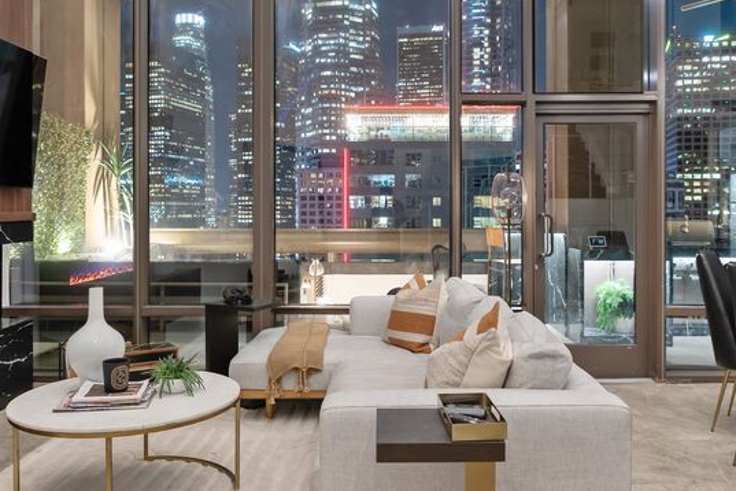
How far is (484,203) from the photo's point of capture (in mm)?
4899

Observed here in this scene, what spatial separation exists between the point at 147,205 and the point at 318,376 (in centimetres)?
194

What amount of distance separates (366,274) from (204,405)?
2425mm

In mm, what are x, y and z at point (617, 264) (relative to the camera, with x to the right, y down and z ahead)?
(1806, 123, 4939)

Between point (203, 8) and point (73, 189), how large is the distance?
1584mm

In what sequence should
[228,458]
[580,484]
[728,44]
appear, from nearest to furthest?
[580,484], [228,458], [728,44]

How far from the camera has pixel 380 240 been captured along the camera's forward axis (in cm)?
504

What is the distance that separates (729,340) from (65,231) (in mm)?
4321

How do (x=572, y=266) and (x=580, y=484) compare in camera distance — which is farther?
(x=572, y=266)

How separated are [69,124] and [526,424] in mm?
4077

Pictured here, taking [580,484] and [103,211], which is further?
[103,211]

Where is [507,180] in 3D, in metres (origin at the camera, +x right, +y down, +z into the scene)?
(0.99, -0.47, 4.81)

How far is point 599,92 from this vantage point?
4.80 m

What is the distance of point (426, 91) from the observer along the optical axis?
4895 mm

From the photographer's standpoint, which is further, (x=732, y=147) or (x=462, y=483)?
(x=732, y=147)

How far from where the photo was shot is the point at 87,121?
16.3 ft

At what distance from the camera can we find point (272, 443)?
11.7 ft

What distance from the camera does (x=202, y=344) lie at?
5113 mm

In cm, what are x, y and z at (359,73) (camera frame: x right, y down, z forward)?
(-5, -125, 492)

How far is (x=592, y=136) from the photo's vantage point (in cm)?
488

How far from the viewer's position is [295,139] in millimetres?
4931

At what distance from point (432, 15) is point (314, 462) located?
3.18 meters

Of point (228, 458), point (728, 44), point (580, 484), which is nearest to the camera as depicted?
point (580, 484)
